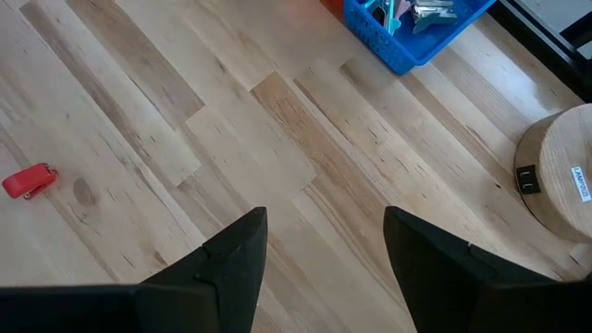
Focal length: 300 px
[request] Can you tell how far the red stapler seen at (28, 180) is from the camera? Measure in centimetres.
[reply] 28 centimetres.
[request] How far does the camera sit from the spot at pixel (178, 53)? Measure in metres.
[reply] 0.33 metres.
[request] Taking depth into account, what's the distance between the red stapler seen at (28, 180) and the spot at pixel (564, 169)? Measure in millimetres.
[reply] 515 millimetres.
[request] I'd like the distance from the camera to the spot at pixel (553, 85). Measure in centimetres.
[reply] 34 centimetres.
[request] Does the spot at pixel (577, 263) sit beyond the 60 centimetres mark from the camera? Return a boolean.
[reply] False
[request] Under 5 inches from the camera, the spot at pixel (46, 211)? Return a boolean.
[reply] False
